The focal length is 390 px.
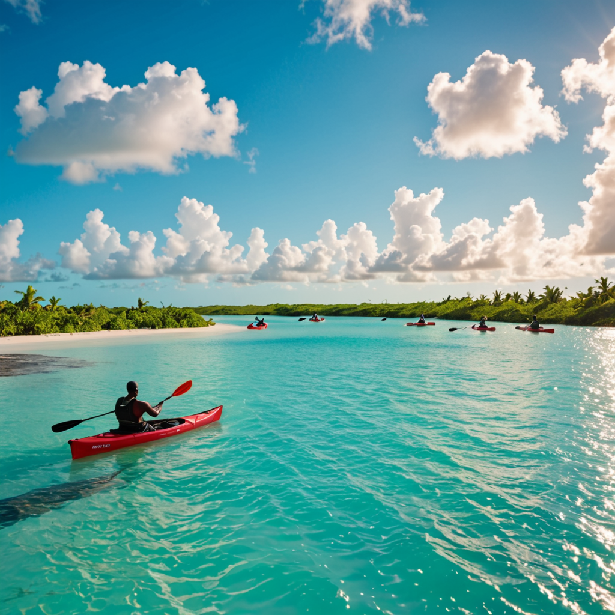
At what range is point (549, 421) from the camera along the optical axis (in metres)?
14.8

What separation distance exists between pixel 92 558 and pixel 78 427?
9.40 metres

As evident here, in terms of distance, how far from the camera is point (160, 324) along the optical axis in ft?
214

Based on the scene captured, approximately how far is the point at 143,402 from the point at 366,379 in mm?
14343

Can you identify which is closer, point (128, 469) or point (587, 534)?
point (587, 534)

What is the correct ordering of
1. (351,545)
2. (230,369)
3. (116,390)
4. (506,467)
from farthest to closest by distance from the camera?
(230,369), (116,390), (506,467), (351,545)

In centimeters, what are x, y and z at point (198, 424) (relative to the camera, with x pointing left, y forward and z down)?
(396, 1420, 427)

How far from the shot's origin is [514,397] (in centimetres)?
1872

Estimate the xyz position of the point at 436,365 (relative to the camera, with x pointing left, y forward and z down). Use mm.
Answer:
(-9526, 28750, 4266)

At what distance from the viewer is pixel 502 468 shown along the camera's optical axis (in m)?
10.5

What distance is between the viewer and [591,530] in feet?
24.9

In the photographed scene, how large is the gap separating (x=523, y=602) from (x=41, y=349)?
43713 millimetres

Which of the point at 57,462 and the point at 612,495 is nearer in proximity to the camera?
the point at 612,495

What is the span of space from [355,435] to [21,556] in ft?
30.3

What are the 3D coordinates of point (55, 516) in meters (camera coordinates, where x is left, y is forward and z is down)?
(5.36, 8.30, 4.44)

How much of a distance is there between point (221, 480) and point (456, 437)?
774 centimetres

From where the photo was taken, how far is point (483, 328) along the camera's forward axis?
199ft

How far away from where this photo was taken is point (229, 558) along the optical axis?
22.6ft

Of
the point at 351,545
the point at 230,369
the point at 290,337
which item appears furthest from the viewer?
the point at 290,337

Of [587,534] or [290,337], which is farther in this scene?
[290,337]

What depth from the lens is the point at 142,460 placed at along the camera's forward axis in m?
11.5

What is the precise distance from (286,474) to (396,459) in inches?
127

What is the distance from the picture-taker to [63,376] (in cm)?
2427
